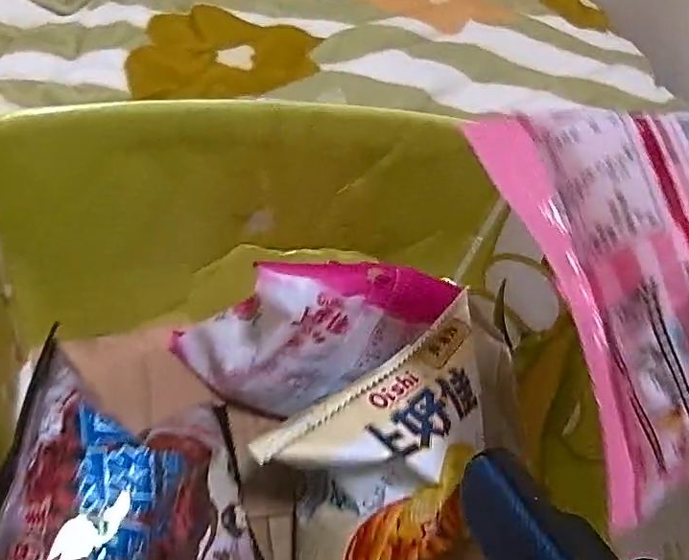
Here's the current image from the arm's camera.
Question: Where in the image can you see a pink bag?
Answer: (x=671, y=268)

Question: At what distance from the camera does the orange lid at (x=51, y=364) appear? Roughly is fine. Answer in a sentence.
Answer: There isn't an orange lid in this view.

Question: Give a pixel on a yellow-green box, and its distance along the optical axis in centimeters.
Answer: (x=172, y=144), 21 cm

